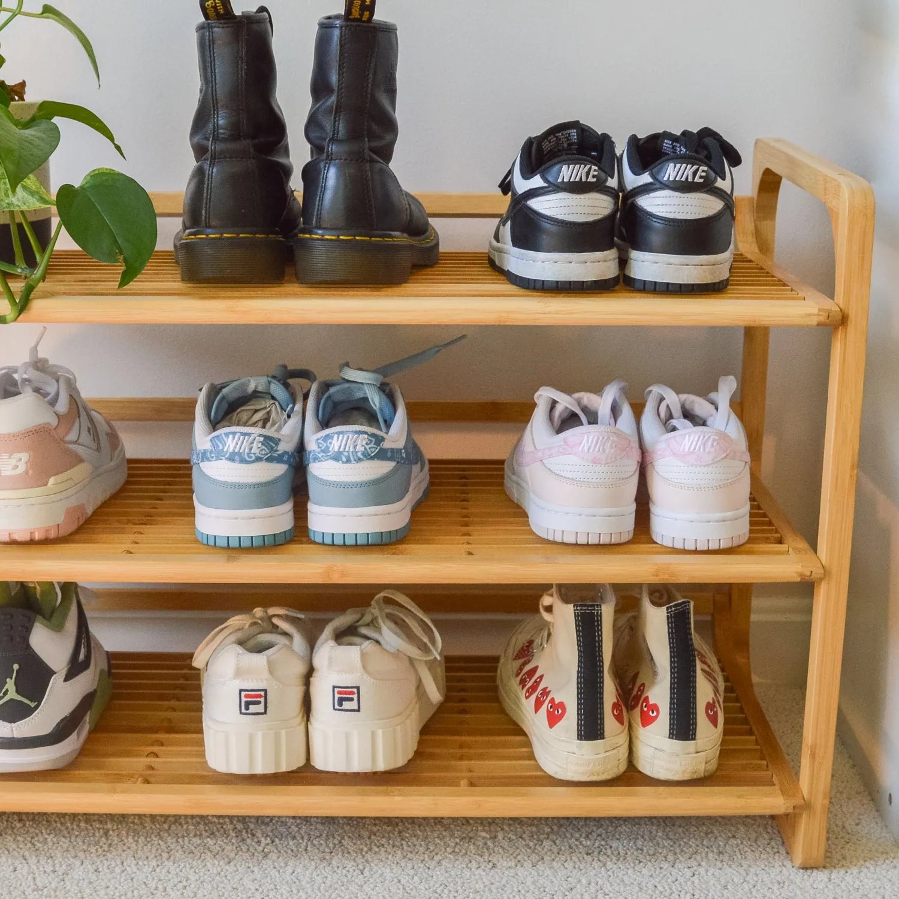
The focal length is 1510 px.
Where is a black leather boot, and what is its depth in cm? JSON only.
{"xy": [237, 160], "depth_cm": 115.3}
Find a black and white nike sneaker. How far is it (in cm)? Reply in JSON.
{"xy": [560, 213], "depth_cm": 113.0}
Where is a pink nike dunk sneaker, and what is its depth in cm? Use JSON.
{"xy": [696, 468], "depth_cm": 116.9}
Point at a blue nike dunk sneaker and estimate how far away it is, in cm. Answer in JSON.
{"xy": [363, 456], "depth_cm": 116.5}
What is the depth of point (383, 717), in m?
1.231
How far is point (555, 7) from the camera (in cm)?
135.3
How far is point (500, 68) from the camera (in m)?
1.368
